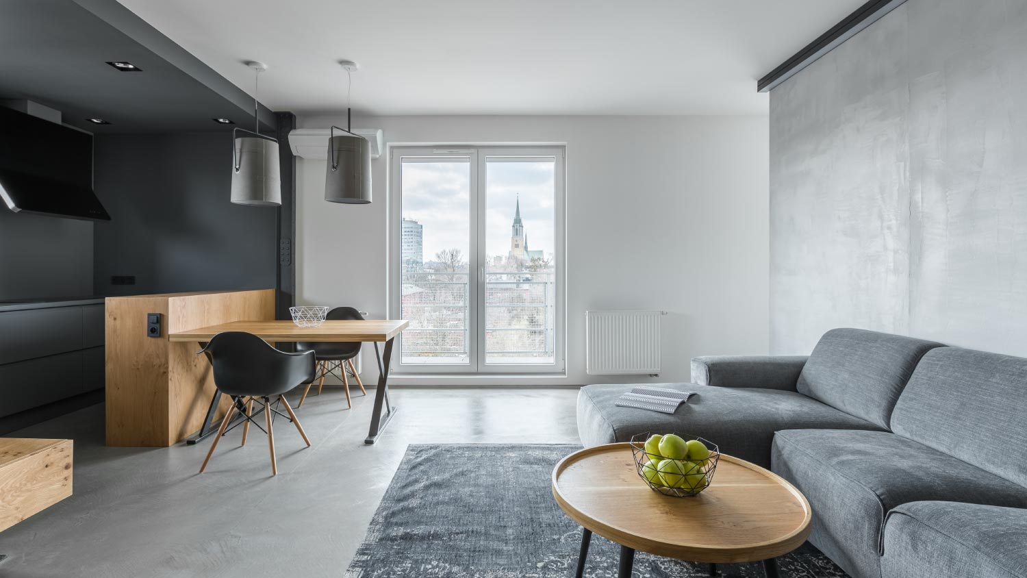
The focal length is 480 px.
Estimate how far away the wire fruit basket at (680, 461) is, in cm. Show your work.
Endpoints: (632, 454), (720, 454)
Actual size ≈ 25.7 cm
Size in the image = 720 - 632 = 88 px
Distance from the camera = focal length * actual size / size in the image = 480 * 25.7 / 88 = 140.2 cm
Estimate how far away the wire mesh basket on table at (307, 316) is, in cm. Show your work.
Endpoints: (289, 310), (329, 310)
Actual size ≈ 29.1 cm
Size in the image = 329 - 289 = 40 px
Distance from the camera = focal length * actual size / size in the image = 480 * 29.1 / 40 = 349.2 cm
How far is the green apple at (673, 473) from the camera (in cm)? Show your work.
Endpoints: (657, 470), (685, 470)
Actual size ≈ 8.3 cm
Size in the image = 685 - 657 = 28 px
Distance from the camera = focal length * actual size / size in the image = 480 * 8.3 / 28 = 142.3 cm
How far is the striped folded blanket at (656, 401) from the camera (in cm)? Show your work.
Endpoints: (615, 404), (696, 393)
Actual size ≈ 40.8 cm
Size in the image = sqrt((696 - 615)^2 + (404 - 393)^2) = 82 px
Distance from the camera = focal length * actual size / size in the image = 480 * 40.8 / 82 = 238.8 cm
